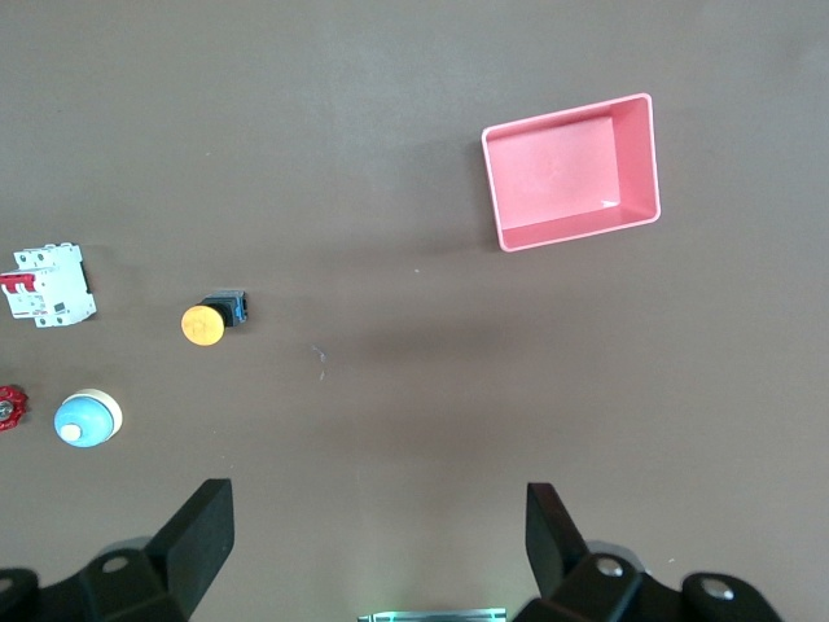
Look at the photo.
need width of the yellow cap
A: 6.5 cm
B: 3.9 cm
B: 3.9 cm
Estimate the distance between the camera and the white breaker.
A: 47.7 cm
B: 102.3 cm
A: 47.7 cm
